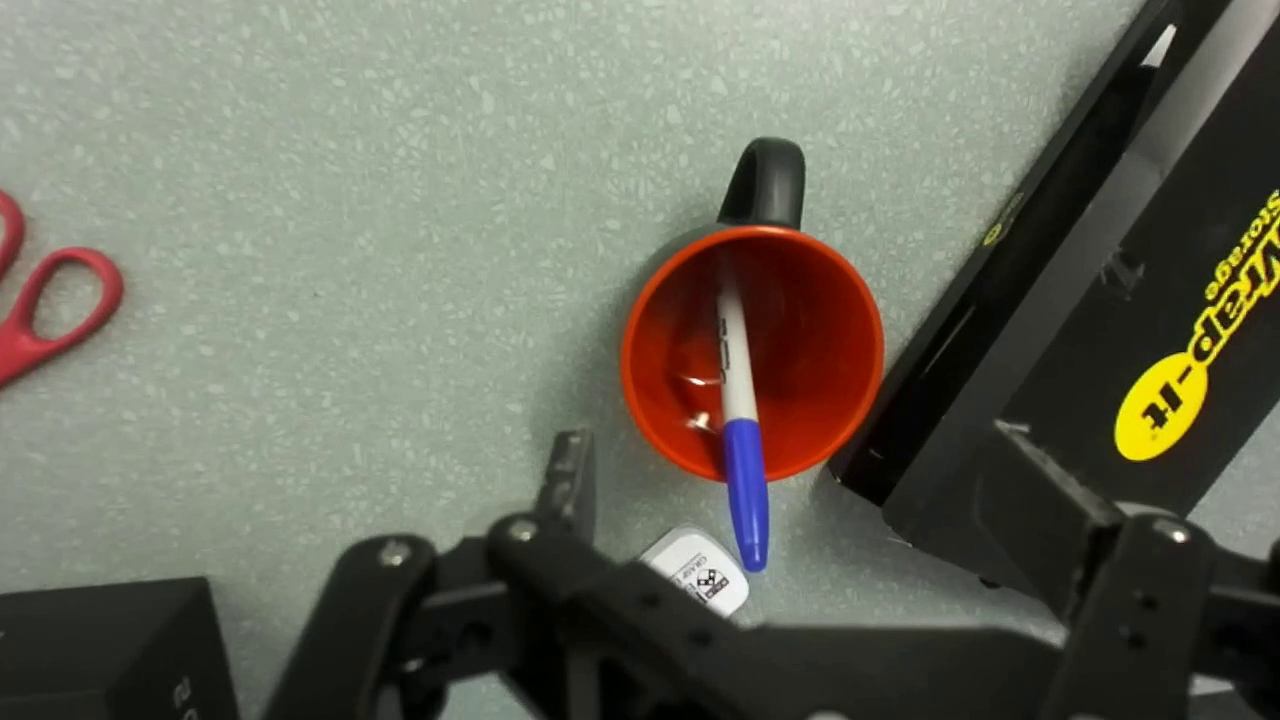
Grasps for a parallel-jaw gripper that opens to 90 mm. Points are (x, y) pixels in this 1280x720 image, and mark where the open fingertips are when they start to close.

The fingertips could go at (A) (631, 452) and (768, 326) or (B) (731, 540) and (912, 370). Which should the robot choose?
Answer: A

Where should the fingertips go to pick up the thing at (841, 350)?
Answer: [[696, 510], [896, 359]]

